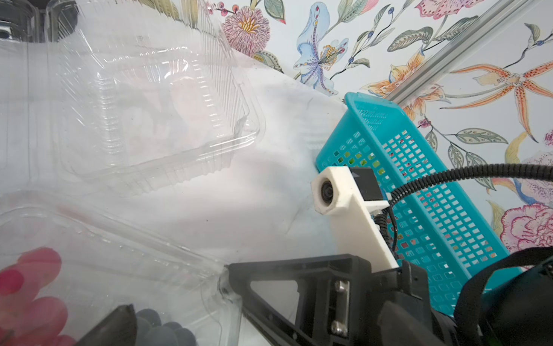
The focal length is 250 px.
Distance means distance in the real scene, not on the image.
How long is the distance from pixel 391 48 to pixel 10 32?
62.7cm

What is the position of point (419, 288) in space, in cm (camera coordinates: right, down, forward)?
(7.5, 5.7, 13.9)

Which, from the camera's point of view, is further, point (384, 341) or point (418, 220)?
point (418, 220)

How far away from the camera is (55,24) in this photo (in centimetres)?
21.8

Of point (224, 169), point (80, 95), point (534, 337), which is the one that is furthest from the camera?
point (224, 169)

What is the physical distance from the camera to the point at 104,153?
7.74 inches

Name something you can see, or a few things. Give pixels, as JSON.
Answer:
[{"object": "clear container", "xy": [120, 238]}]

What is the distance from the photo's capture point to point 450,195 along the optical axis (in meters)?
0.478

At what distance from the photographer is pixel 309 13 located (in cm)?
44.4

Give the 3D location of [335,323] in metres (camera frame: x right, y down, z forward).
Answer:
(0.030, 0.073, 0.133)

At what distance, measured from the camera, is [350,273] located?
14.3 cm

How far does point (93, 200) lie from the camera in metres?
0.175

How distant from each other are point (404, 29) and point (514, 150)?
0.321 metres

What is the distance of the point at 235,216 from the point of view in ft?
0.823

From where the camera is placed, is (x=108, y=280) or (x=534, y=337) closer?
(x=534, y=337)

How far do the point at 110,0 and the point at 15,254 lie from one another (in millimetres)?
293

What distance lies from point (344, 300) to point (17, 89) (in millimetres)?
266

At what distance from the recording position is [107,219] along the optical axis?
0.571ft
